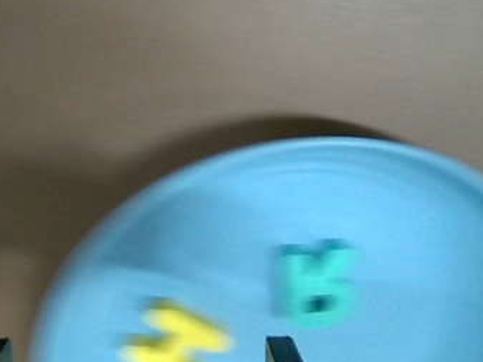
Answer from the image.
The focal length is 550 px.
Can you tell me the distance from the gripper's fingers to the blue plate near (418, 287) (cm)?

Right now, the blue plate near (418, 287) is 11.9 centimeters from the gripper tips.

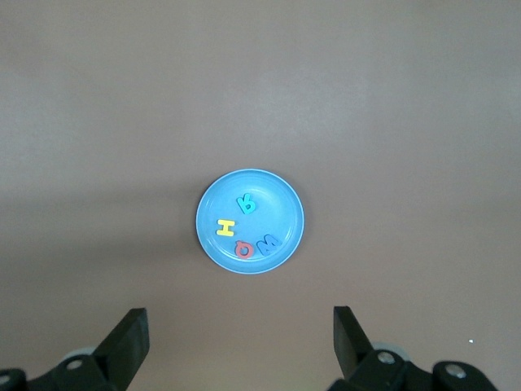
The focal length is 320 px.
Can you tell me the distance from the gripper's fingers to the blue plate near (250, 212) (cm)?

Right now, the blue plate near (250, 212) is 42.7 centimeters from the gripper tips.

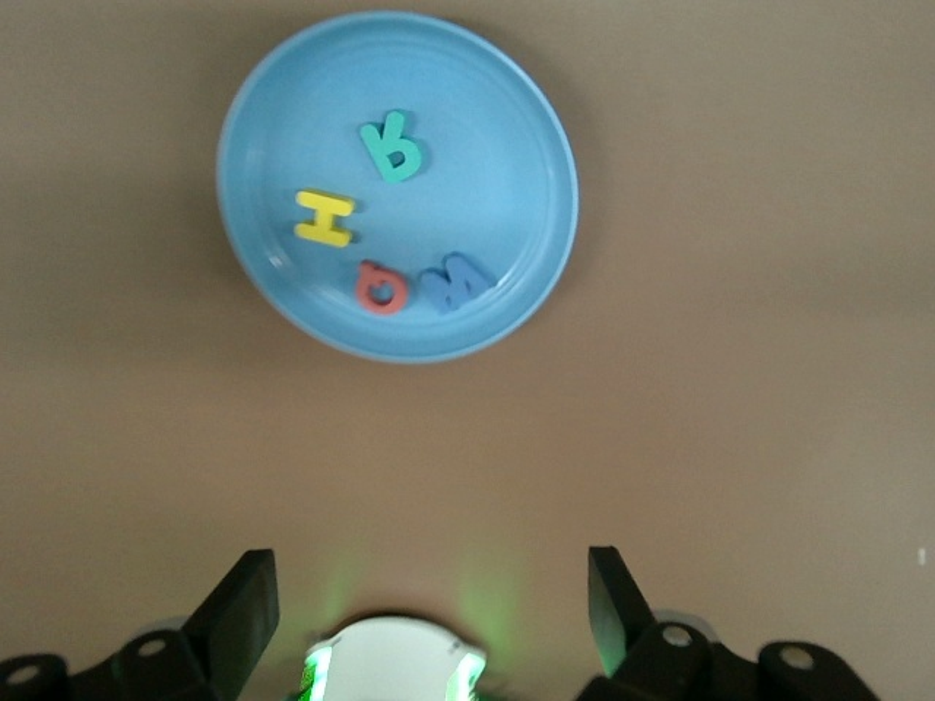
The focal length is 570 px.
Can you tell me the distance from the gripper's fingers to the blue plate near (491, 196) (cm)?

Right now, the blue plate near (491, 196) is 22.0 centimeters from the gripper tips.

